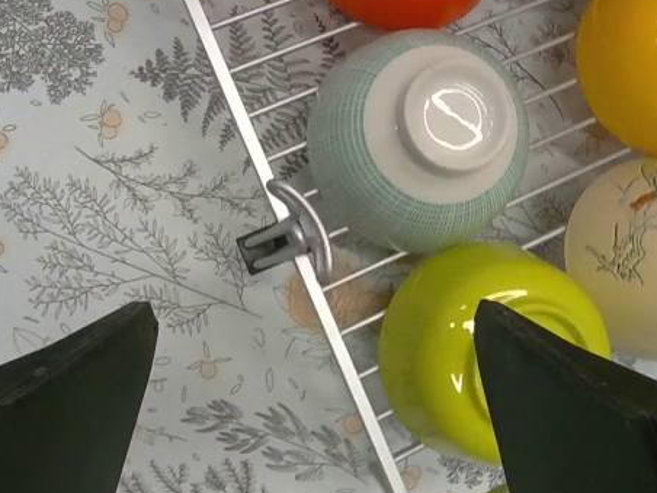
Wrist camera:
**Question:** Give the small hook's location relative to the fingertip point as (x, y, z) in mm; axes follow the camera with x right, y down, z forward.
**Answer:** (-12, -25, 107)

